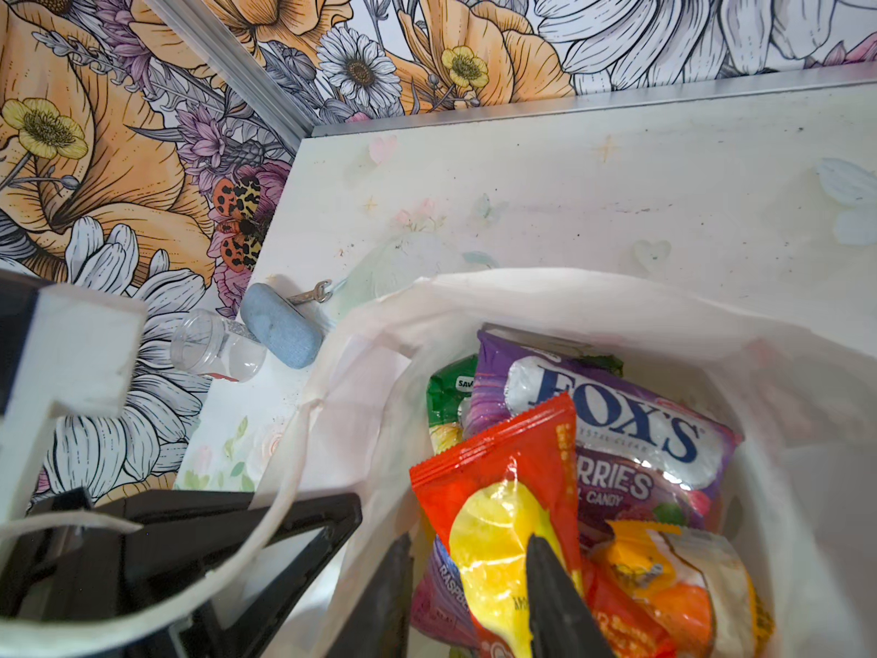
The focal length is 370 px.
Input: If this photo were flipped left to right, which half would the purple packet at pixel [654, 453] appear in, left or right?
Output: left
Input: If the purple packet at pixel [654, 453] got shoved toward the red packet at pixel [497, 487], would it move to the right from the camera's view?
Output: no
